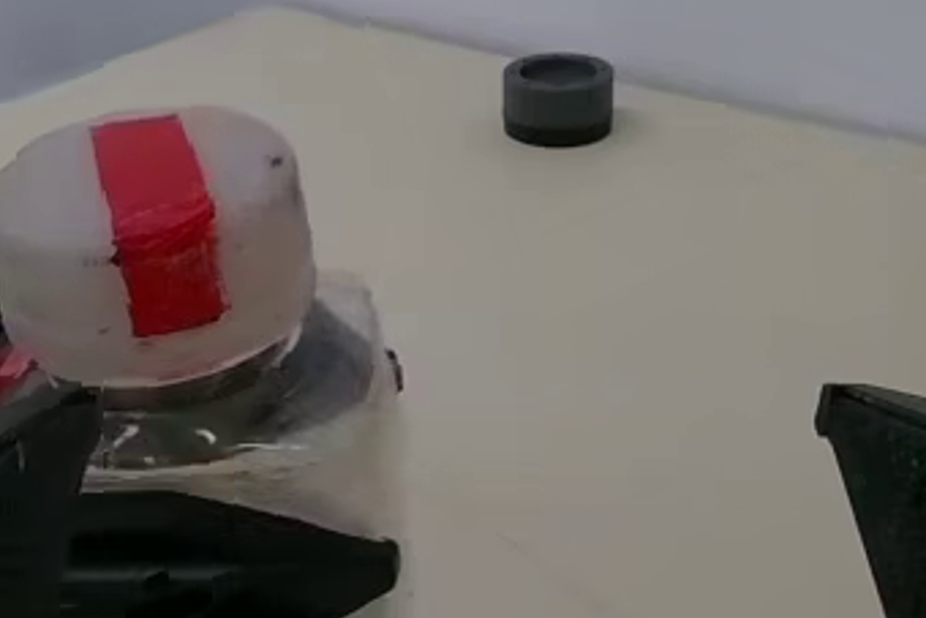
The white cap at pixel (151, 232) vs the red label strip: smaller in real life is the red label strip.
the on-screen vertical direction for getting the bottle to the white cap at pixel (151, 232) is up
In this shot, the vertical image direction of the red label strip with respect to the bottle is up.
